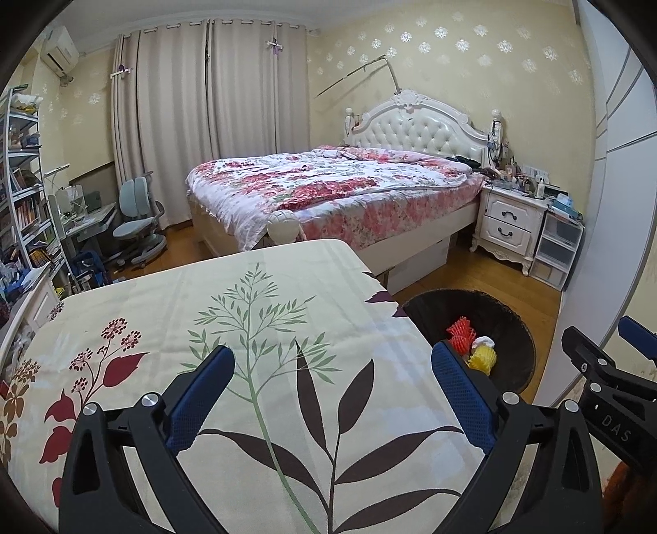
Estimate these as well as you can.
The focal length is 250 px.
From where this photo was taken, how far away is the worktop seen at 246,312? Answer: The camera is separated from the worktop seen at 246,312 by 0.33 m.
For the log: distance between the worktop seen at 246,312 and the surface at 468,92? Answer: The distance separating the worktop seen at 246,312 and the surface at 468,92 is roughly 2.52 m.
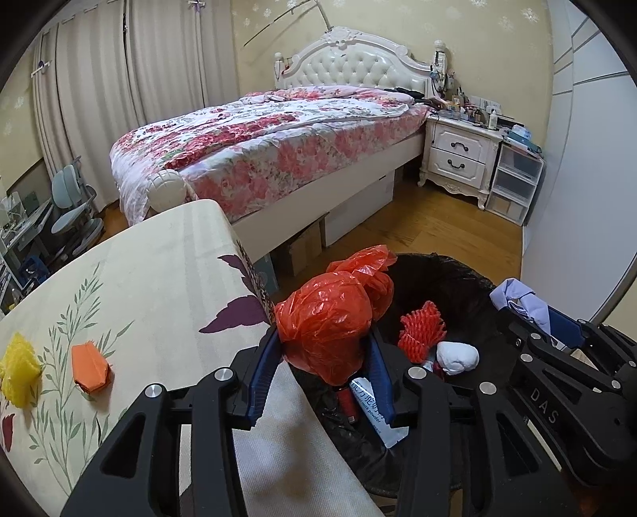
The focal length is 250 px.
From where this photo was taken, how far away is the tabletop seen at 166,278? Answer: The camera is separated from the tabletop seen at 166,278 by 0.19 m.
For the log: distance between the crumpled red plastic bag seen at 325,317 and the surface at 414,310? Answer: The distance separating the crumpled red plastic bag seen at 325,317 and the surface at 414,310 is roughly 0.27 m.
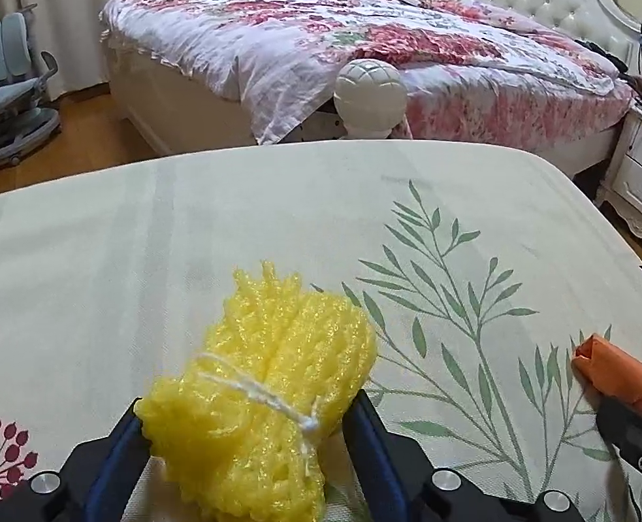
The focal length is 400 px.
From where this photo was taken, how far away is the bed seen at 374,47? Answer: The camera is separated from the bed seen at 374,47 by 0.53 m.
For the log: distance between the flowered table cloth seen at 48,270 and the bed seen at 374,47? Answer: The distance separating the flowered table cloth seen at 48,270 and the bed seen at 374,47 is roughly 0.54 m.
